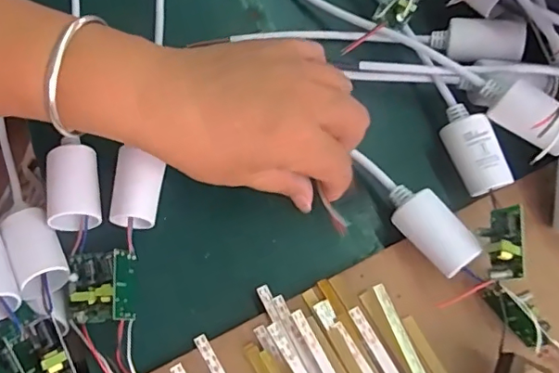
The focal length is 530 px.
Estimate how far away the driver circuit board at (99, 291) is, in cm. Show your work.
Edge pixels: (103, 252), (103, 322)
Real span ≈ 3.7 cm
Apparent span = 322 - 252 = 70 px
Depth = focal length * real span / apparent span = 530 * 3.7 / 70 = 28.0 cm
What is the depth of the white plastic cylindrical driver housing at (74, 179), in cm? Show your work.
Edge pixels: (67, 137), (74, 232)
Real span ≈ 5.3 cm
Apparent span = sqrt((74 - 67)^2 + (232 - 137)^2) = 95 px
Depth = focal length * real span / apparent span = 530 * 5.3 / 95 = 29.6 cm
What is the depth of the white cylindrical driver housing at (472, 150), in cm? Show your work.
Edge pixels: (454, 105), (493, 190)
Real span ≈ 5.4 cm
Apparent span = sqrt((493 - 454)^2 + (190 - 105)^2) = 94 px
Depth = focal length * real span / apparent span = 530 * 5.4 / 94 = 30.4 cm
